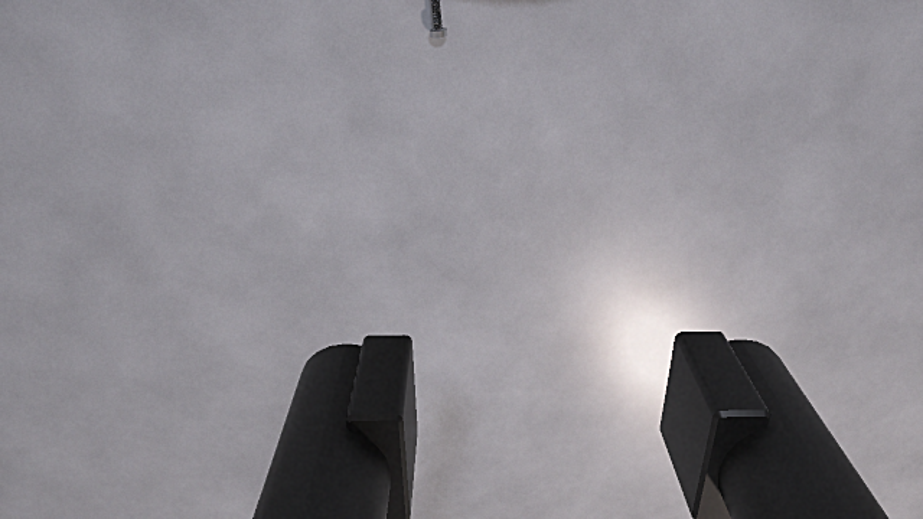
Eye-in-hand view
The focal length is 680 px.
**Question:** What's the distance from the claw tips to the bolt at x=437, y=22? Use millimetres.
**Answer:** 229 millimetres

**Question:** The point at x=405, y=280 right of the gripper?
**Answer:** no

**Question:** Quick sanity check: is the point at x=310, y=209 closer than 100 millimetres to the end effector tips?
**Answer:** no

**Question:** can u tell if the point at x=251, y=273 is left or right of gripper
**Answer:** left

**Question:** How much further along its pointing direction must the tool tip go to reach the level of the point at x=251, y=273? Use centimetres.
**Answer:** 22.6 centimetres

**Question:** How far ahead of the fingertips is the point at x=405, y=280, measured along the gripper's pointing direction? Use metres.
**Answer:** 0.236 metres

